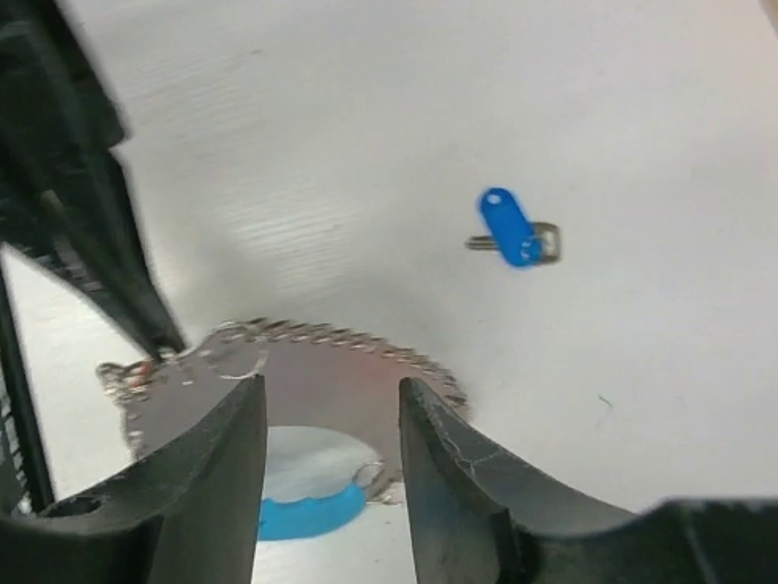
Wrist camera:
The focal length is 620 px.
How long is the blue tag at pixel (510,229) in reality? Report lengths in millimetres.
49 millimetres

